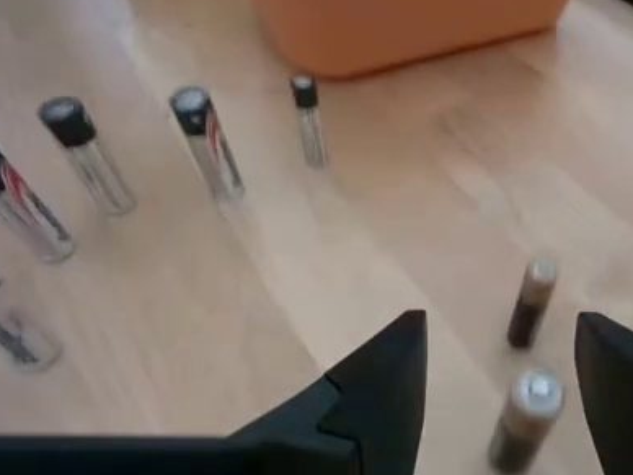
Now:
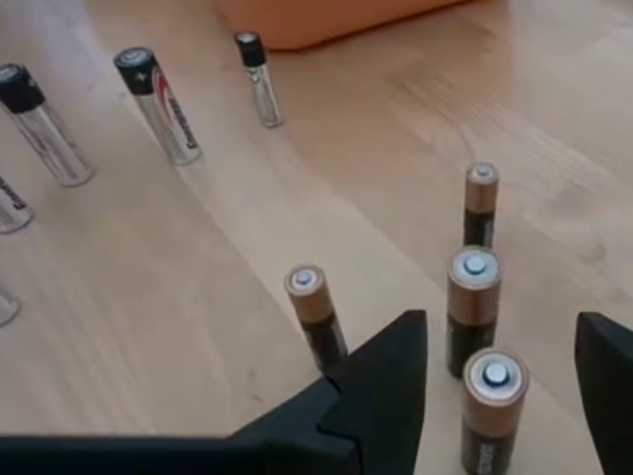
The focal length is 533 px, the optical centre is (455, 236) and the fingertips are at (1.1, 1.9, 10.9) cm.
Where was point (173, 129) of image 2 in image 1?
[220, 168]
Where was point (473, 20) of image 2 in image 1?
[524, 59]
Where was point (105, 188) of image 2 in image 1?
[146, 219]
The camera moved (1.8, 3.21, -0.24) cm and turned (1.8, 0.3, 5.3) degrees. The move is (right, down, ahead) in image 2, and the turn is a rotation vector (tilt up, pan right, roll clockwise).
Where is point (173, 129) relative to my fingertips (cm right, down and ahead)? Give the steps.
In image 1: (220, 168)
Lens distortion: small
Without the rotation = (220, 168) rotated by (-1.8, -0.3, -5.3) degrees = (213, 207)
Disparity in y = 207 - 129 = 78 px
Pixels from centre = 207 - 236 = -29 px
Depth = (focal length * move down - pixels from centre * move ahead) / disparity = (533 * 3.21 - (-29) * (-0.24)) / 78 = (1710.93 - 6.96) / 78 = 1703.97 / 78 = 21.8 cm
Right of the camera = (x - centre x) * depth / focal length = (173 - 455) * 21.8 / 533 = -11.5 cm
Down from the camera = (y - centre y) * depth / focal length = (129 - 236) * 21.8 / 533 = -4.4 cm
Offset = (right, down, depth) - fingertips = (-11.5, -4.4, 21.8) - (1.1, 1.9, 10.9) = (-12.6, -6.3, 10.9) cm
Between the fingers? no
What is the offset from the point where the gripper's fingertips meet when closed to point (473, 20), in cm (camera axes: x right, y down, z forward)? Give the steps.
In image 1: (524, 59)
Lens distortion: small
Without the rotation = (524, 59) rotated by (-1.8, -0.3, -5.3) degrees = (505, 72)
Disparity in y = 72 - 20 = 52 px
Pixels from centre = 72 - 236 = -164 px
Depth = (focal length * move down - pixels from centre * move ahead) / disparity = (533 * 3.21 - (-164) * (-0.24)) / 52 = (1710.93 - 39.36) / 52 = 1671.57 / 52 = 32.1 cm
Right of the camera = (x - centre x) * depth / focal length = (473 - 455) * 32.1 / 533 = 1.1 cm
Down from the camera = (y - centre y) * depth / focal length = (20 - 236) * 32.1 / 533 = -13.0 cm
Offset = (right, down, depth) - fingertips = (1.1, -13.0, 32.1) - (1.1, 1.9, 10.9) = (0.0, -14.9, 21.2) cm
Between the fingers? no
